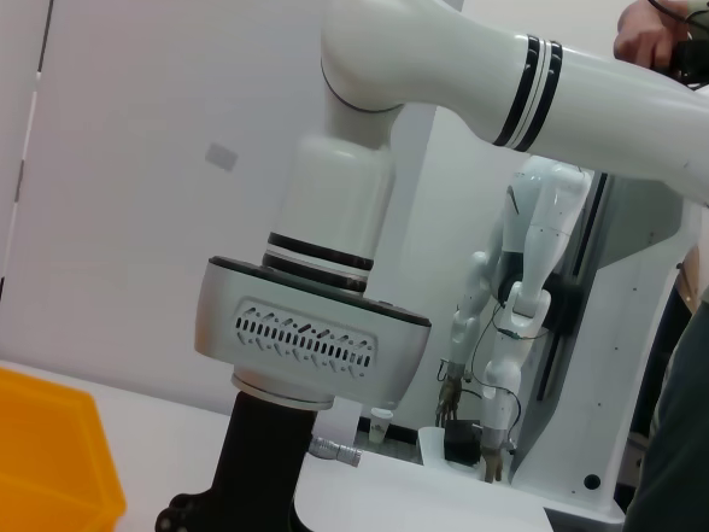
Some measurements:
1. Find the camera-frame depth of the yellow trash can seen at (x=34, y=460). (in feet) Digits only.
1.4
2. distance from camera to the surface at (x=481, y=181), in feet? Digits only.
8.4
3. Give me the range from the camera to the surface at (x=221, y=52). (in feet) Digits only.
2.4
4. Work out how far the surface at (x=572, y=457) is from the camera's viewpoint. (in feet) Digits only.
6.4
